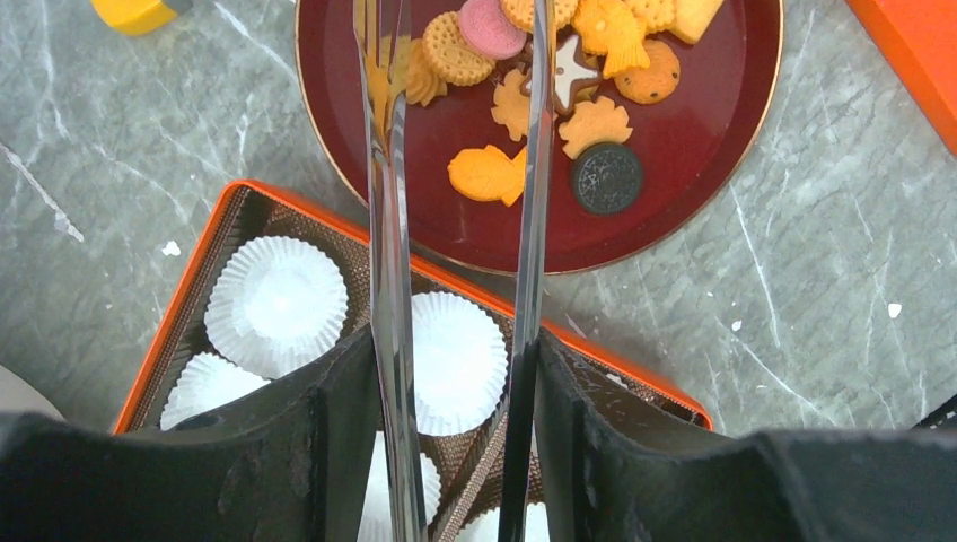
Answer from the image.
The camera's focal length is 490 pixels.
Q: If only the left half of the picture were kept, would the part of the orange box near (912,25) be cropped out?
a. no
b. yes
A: b
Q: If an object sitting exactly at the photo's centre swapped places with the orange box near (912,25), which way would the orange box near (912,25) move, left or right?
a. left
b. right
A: a
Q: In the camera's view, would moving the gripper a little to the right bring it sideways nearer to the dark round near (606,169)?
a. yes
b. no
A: a
